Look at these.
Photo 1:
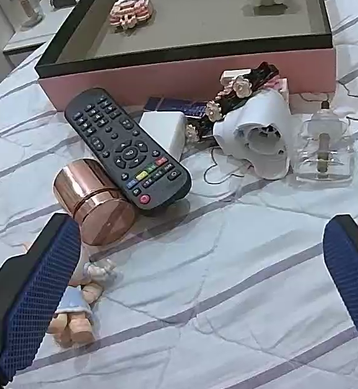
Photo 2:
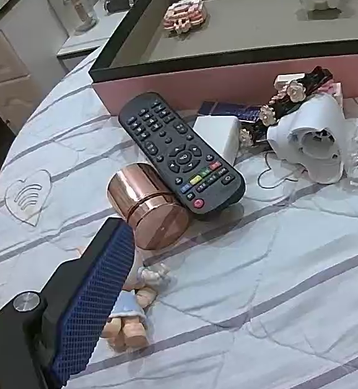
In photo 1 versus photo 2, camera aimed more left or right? right
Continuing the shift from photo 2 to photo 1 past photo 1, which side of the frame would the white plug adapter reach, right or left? left
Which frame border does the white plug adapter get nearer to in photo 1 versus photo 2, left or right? left
